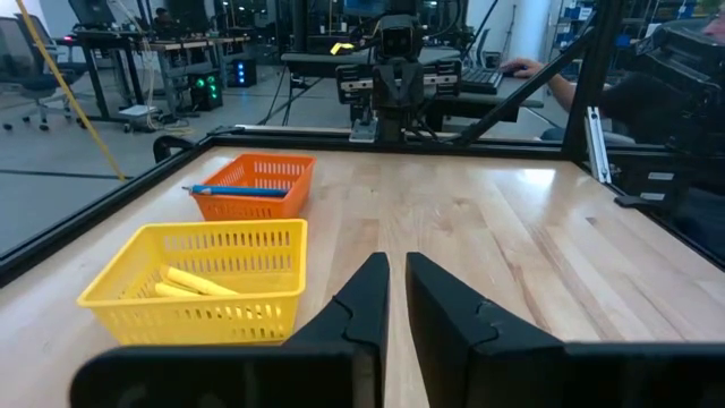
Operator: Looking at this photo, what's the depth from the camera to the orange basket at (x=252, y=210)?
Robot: Depth: 40.8 cm.
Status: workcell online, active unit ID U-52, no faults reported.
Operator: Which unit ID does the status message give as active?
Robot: U-52
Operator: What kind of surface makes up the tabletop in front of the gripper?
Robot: It is a light-coloured wooden tabletop.
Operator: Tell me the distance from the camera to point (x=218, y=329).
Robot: Somewhere near 27.3 cm.
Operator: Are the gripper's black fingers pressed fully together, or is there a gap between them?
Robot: There is a narrow gap between them, so the gripper is slightly open.
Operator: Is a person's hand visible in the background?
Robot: Yes, a hand is visible in the background.
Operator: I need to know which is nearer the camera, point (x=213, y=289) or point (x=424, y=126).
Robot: I'd say point (x=213, y=289).
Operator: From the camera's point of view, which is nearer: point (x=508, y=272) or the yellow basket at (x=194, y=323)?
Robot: The yellow basket at (x=194, y=323) is closer.
